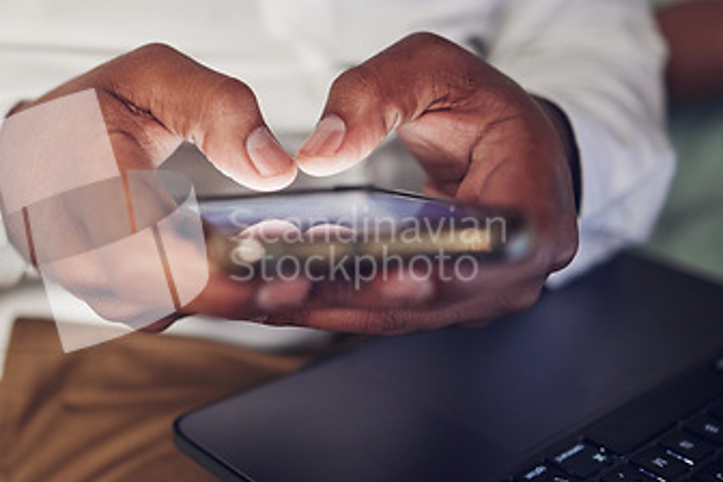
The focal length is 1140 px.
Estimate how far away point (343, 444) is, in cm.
39.3
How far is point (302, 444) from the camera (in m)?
0.392
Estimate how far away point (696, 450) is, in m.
0.369
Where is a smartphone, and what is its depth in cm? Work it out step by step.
Pixel: (353, 231)
Opposite edges: (207, 231), (530, 231)
Span in the image = 530 - 207 = 323 px
Real span ~ 8.2 cm
Distance from the camera = focal length * real span / span in the image = 1140 * 8.2 / 323 = 28.9 cm
